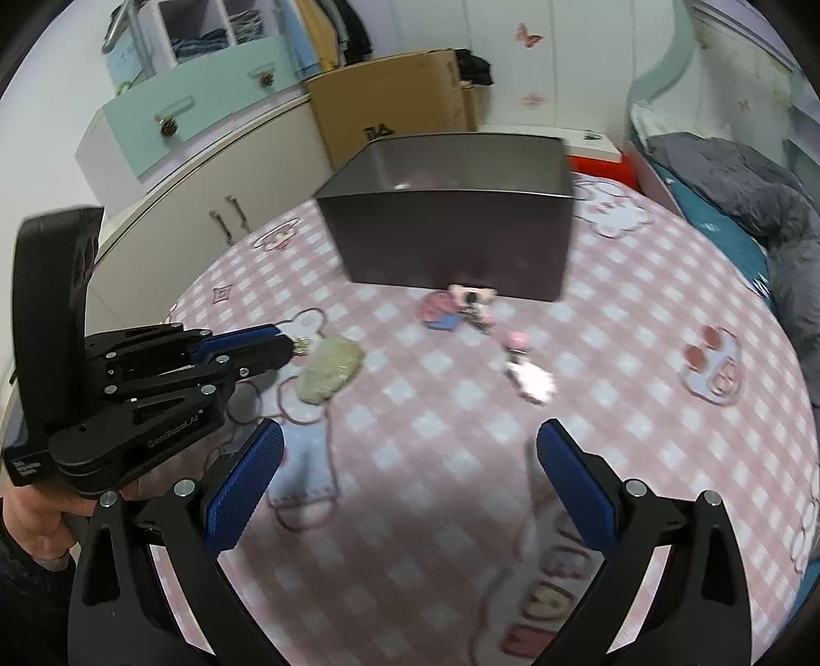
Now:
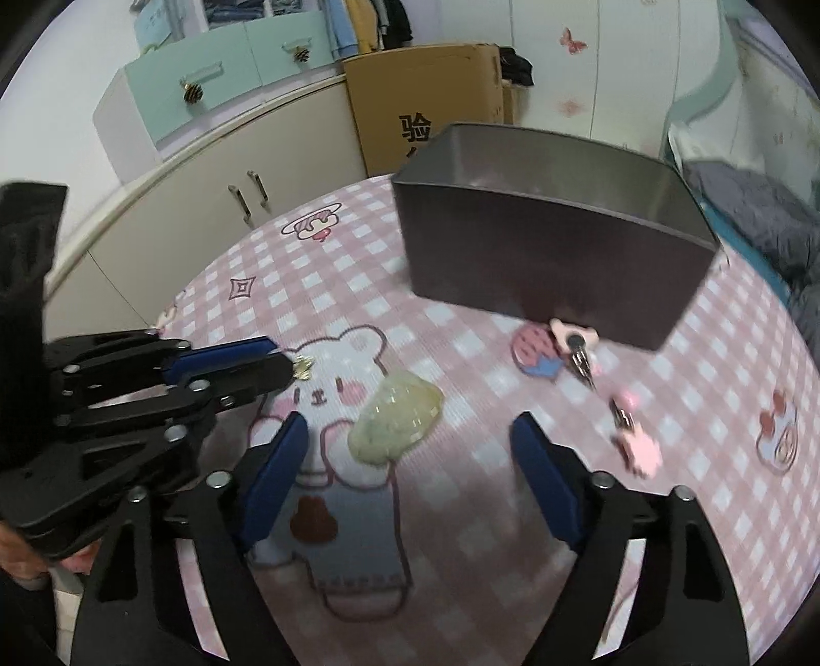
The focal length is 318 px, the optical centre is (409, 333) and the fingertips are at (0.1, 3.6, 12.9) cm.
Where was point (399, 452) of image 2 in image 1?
[331, 392]
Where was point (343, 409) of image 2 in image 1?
[294, 369]
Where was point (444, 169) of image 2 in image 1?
[369, 179]
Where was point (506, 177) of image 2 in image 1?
[431, 177]
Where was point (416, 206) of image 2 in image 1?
[340, 213]
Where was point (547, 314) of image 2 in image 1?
[448, 281]
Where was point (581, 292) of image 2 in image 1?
[478, 260]
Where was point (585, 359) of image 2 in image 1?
[475, 311]
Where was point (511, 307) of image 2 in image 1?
[423, 280]
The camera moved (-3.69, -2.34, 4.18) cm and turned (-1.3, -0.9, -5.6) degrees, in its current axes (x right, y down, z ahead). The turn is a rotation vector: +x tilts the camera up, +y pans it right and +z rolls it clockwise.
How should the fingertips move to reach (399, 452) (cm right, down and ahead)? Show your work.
Same point in image 1: (331, 392)
Lens distortion: small
Without the rotation = (331, 392) rotated by (1.3, 0.9, 5.6) degrees = (332, 377)
Shift in y = 377 - 452 = -75 px
Pixels from centre = 377 - 333 = 44 px
Depth = (focal length * move down - pixels from centre * move ahead) / shift = (318 * (-2.34) - 44 * 4.18) / (-75) = (-744.12 - 183.92) / (-75) = -928.04 / (-75) = 12.4 cm
Right of the camera: about -0.4 cm
Down from the camera: about 4.9 cm
From the fingertips = (right, down, depth) - fingertips = (-0.4, 4.9, 12.4) - (0.1, 3.6, 12.9) = (-0.5, 1.3, -0.5) cm
Between the fingers? maybe
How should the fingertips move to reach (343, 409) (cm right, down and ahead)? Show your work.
Same point in image 1: (294, 369)
Lens distortion: small
Without the rotation = (294, 369) rotated by (1.3, 0.9, 5.6) degrees = (297, 350)
Shift in y = 350 - 409 = -59 px
Pixels from centre = 350 - 333 = 17 px
Depth = (focal length * move down - pixels from centre * move ahead) / shift = (318 * (-2.34) - 17 * 4.18) / (-59) = (-744.12 - 71.06) / (-59) = -815.18 / (-59) = 13.8 cm
Right of the camera: about -3.0 cm
Down from the camera: about 3.4 cm
From the fingertips = (right, down, depth) - fingertips = (-3.0, 3.4, 13.8) - (0.1, 3.6, 12.9) = (-3.1, -0.2, 0.9) cm
Between the fingers? maybe
